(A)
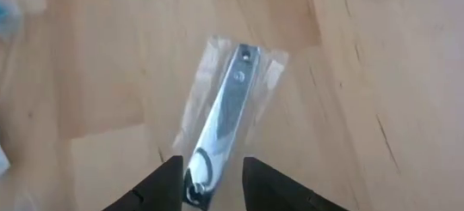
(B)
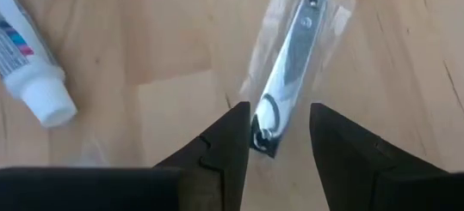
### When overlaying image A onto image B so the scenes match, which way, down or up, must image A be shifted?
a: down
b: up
b

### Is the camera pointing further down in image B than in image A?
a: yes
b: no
a

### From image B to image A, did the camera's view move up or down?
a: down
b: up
b

